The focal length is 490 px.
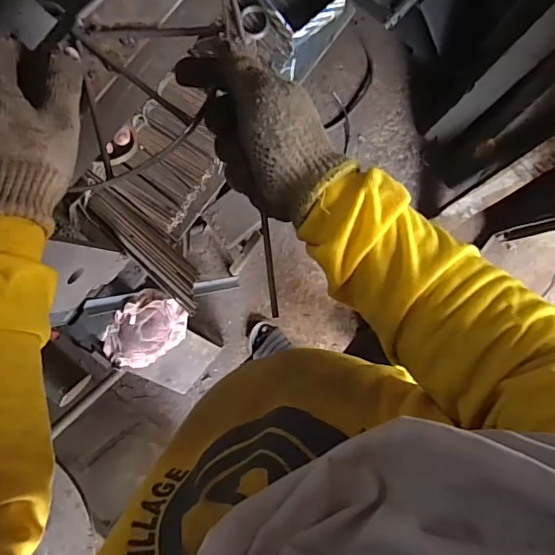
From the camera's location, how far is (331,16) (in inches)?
35.64

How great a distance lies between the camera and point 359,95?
1.329 meters

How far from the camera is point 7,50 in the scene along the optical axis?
0.350 meters

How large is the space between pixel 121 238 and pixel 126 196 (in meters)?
0.079

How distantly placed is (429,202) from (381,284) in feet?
3.590

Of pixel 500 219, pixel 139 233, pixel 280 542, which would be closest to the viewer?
pixel 280 542

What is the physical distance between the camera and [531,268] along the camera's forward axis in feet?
4.326

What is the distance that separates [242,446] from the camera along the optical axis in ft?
1.028

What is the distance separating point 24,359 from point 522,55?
1.036 m

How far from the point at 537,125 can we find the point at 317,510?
3.377 feet

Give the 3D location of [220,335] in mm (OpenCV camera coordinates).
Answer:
(-157, 160, 1349)

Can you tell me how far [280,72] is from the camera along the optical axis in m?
0.940

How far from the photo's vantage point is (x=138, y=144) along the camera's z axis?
0.895 metres

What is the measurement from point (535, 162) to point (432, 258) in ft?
2.790

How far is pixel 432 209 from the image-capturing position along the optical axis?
1.355 m

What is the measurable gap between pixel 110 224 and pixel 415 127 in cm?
85.1

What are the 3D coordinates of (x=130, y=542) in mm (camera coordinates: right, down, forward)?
(-78, 141, 259)

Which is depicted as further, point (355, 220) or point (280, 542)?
point (355, 220)

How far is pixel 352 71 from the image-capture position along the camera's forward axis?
1.327 metres

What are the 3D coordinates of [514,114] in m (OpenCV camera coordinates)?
(0.506, -0.348, 1.040)

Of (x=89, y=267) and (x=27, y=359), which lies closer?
(x=27, y=359)

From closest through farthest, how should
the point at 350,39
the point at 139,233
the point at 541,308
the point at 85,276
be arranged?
the point at 541,308 → the point at 85,276 → the point at 139,233 → the point at 350,39

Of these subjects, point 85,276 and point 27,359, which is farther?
point 85,276
